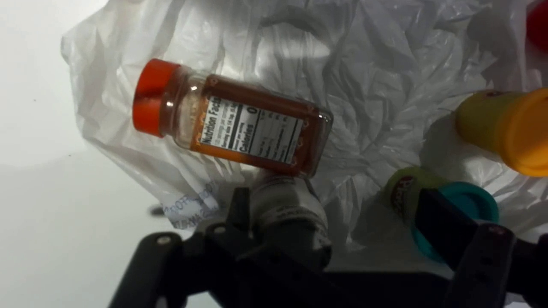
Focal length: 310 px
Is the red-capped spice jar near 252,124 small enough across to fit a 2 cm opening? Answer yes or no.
No.
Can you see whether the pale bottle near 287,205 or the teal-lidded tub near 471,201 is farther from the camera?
teal-lidded tub
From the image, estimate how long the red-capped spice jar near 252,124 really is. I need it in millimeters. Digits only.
107
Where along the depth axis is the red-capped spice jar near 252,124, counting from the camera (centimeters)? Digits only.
16.9
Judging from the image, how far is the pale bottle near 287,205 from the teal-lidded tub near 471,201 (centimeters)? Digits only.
11.4
